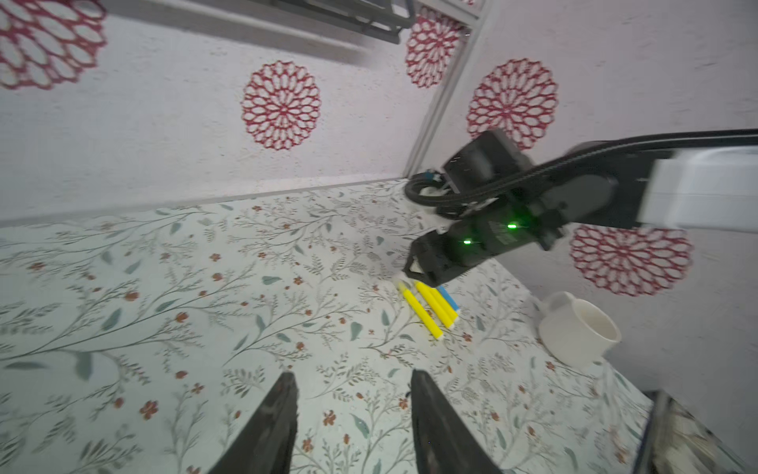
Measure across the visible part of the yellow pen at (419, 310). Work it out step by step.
Real size: about 12.1 cm
Opposite edges: (397, 282), (441, 338)
Size in the image = sqrt((441 - 397)^2 + (338 - 282)^2) = 71 px
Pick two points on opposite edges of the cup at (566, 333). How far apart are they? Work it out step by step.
Real size: about 12.3 cm
Opposite edges: (548, 350), (596, 307)
Size in the image = sqrt((596 - 548)^2 + (350 - 307)^2) = 64 px
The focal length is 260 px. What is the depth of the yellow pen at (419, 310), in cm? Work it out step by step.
Distance = focal length * real size / size in the image = 260 * 12.1 / 71 = 44.3 cm
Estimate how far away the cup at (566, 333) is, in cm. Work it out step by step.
Distance = focal length * real size / size in the image = 260 * 12.3 / 64 = 50.0 cm
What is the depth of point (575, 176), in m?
0.24
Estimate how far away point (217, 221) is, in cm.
49.5
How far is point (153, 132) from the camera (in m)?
0.44
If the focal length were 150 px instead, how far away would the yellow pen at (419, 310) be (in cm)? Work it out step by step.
Distance = focal length * real size / size in the image = 150 * 12.1 / 71 = 25.6 cm
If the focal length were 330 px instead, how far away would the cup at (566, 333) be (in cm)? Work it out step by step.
Distance = focal length * real size / size in the image = 330 * 12.3 / 64 = 63.4 cm
